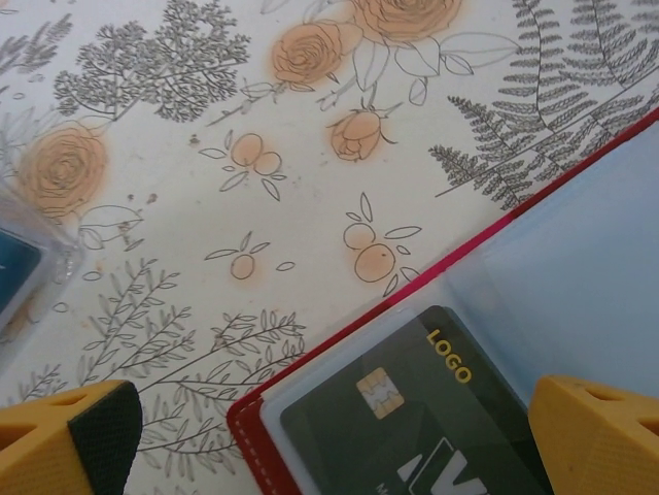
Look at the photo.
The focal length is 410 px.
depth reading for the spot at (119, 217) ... 0.148 m.
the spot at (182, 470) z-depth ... 0.121 m.
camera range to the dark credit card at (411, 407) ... 0.105 m.
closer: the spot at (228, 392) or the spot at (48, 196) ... The spot at (228, 392).
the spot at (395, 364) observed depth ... 0.110 m.
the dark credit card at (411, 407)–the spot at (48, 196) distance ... 0.153 m.
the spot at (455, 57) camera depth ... 0.137 m.
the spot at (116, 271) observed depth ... 0.143 m.
